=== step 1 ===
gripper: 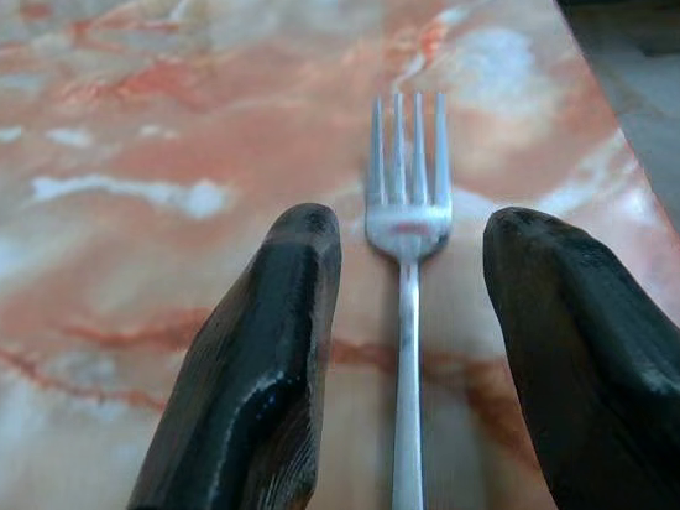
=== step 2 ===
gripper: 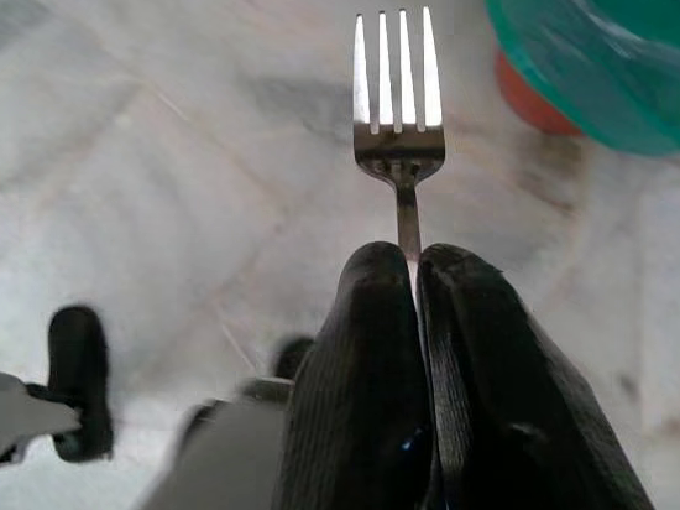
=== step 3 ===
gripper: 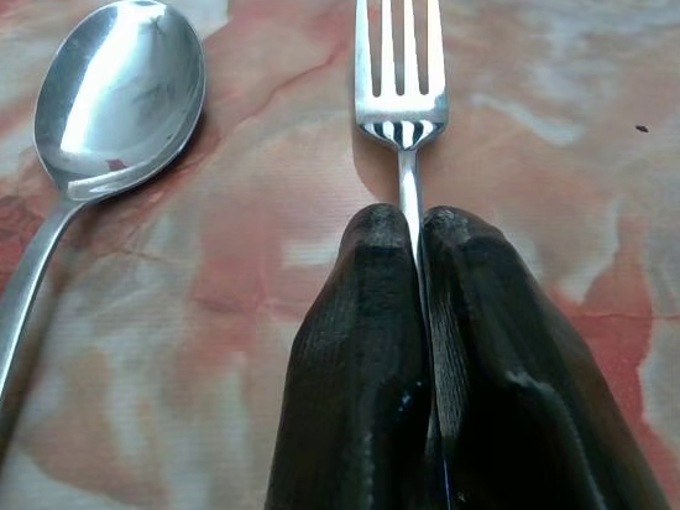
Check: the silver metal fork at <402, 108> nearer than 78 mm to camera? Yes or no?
no
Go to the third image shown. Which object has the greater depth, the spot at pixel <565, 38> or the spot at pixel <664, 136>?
the spot at pixel <565, 38>
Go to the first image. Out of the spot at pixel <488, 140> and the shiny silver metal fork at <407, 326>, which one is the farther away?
the spot at pixel <488, 140>
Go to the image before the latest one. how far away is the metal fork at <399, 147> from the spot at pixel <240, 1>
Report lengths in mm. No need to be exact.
~686 mm
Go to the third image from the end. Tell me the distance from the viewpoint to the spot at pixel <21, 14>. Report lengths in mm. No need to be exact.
~275 mm
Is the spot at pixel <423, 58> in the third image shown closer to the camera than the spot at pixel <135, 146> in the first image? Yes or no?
yes
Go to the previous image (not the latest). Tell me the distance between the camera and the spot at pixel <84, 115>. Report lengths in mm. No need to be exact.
~684 mm
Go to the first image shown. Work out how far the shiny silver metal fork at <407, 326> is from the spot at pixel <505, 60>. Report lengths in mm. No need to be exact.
~120 mm
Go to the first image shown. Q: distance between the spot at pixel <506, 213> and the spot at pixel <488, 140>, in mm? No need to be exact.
~60 mm
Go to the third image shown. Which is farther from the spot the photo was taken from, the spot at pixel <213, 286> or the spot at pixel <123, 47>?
the spot at pixel <123, 47>
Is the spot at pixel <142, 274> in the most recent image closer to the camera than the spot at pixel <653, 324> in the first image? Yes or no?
no
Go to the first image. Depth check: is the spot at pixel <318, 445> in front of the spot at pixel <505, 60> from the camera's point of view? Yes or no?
yes
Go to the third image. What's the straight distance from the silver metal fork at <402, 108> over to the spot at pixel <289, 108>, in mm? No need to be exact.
~32 mm
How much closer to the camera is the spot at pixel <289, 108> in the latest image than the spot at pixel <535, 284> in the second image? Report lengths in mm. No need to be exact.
513 mm
